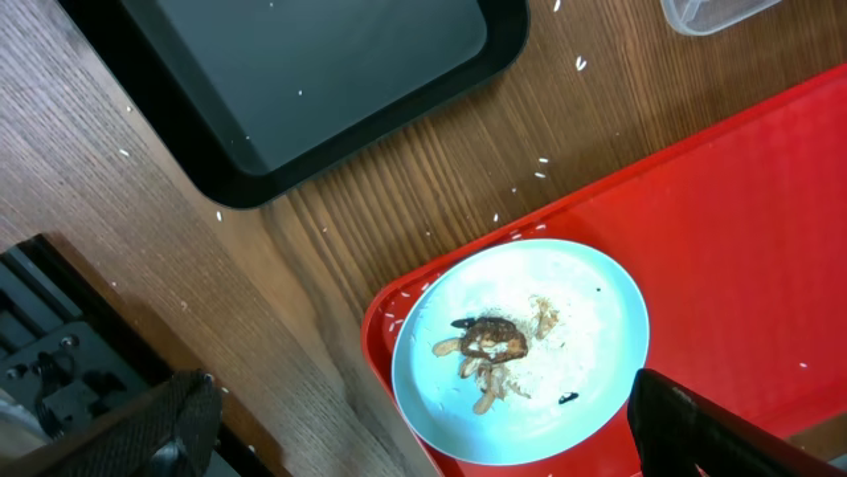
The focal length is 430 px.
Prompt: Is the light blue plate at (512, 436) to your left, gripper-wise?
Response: No.

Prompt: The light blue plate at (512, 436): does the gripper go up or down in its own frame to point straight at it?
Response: Down.

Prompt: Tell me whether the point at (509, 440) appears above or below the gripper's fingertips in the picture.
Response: Below.

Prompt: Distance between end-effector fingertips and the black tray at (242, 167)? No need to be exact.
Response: 20 centimetres.

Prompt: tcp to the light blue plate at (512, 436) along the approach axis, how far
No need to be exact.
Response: 16 centimetres.

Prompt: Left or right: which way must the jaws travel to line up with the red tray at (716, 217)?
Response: Right.

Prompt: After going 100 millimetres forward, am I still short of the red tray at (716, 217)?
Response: Yes.

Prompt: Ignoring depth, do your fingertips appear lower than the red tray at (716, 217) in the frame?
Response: Yes.

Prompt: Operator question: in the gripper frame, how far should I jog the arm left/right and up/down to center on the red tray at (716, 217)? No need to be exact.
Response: Right by 21 centimetres and down by 5 centimetres.

